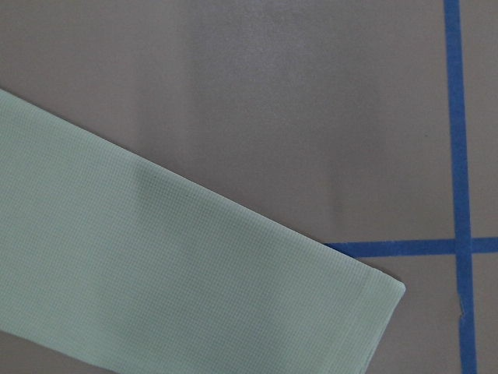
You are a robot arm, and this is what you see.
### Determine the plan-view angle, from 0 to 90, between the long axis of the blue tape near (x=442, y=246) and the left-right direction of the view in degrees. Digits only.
2

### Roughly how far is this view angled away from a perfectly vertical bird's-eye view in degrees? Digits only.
3

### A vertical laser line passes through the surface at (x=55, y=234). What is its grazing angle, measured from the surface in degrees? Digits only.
90

